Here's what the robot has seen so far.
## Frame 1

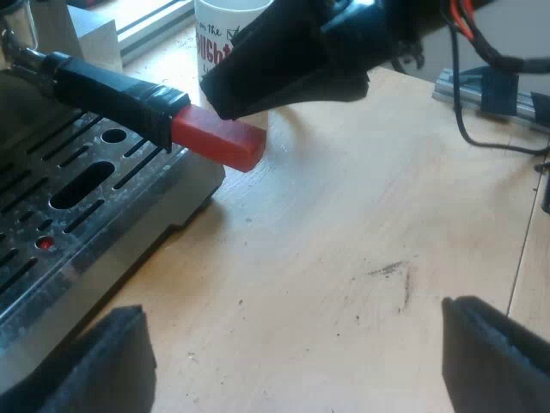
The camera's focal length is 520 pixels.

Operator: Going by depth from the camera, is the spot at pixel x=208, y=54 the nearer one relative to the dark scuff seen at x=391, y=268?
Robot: no
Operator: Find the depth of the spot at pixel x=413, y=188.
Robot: 48.7cm
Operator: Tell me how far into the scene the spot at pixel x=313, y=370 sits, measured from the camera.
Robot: 34.6cm
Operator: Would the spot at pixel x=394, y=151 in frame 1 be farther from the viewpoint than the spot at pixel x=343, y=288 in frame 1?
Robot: yes
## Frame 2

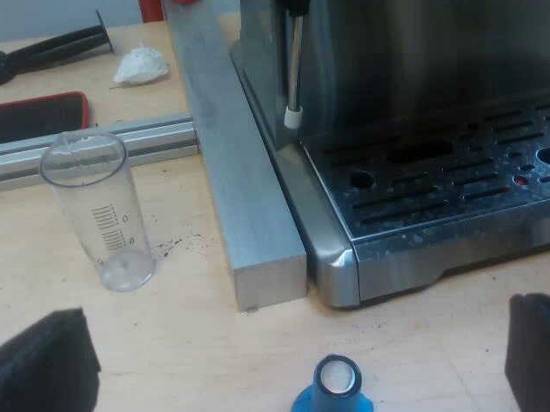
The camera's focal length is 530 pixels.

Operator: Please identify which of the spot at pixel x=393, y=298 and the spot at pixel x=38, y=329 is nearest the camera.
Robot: the spot at pixel x=38, y=329
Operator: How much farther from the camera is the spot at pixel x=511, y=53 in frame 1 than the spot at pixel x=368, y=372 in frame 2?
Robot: 23.4cm
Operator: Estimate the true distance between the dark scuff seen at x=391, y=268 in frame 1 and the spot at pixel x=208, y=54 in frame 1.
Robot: 30.0cm
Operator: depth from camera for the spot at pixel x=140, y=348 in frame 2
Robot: 36.3cm
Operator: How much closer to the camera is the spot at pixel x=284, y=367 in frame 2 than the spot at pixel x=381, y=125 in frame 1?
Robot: 20.8cm
